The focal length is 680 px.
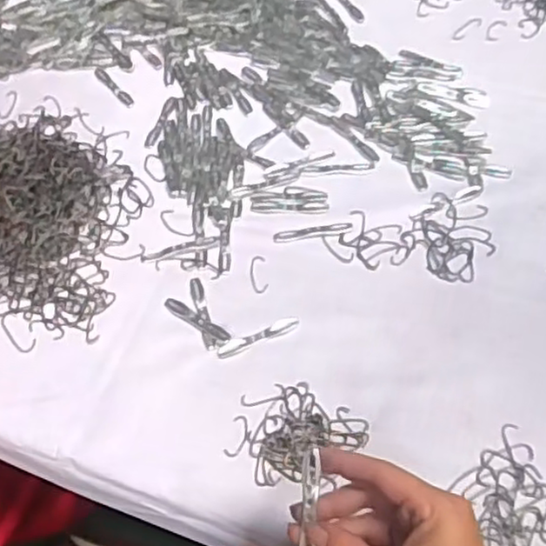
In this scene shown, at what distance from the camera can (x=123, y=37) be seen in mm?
753

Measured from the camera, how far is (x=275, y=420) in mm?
508

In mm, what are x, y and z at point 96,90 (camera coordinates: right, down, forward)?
(-182, -186, 717)

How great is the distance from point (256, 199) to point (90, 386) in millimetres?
225

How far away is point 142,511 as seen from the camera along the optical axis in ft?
1.633

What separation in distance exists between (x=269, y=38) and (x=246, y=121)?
0.119 metres

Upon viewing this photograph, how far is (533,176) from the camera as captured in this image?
24.77 inches

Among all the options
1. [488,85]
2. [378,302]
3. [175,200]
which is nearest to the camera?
[378,302]

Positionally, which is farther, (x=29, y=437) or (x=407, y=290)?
(x=407, y=290)

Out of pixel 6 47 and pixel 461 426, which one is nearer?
pixel 461 426

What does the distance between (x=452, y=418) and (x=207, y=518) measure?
7.72 inches

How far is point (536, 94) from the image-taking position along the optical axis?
691 mm

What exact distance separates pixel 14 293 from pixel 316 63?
382mm

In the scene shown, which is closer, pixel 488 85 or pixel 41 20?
pixel 488 85

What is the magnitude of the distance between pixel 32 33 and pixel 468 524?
0.683 metres

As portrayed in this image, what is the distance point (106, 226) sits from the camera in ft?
2.025

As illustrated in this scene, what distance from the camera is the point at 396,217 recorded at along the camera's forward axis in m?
0.613

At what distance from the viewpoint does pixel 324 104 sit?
69.2 cm

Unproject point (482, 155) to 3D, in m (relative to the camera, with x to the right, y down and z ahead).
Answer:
(0.193, -0.107, 0.643)

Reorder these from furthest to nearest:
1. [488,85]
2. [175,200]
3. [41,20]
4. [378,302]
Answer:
[41,20] → [488,85] → [175,200] → [378,302]

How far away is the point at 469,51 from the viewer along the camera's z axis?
724 mm

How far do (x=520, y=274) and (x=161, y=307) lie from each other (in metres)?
0.301

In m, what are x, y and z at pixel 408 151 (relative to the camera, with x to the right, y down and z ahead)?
(0.126, -0.111, 0.649)
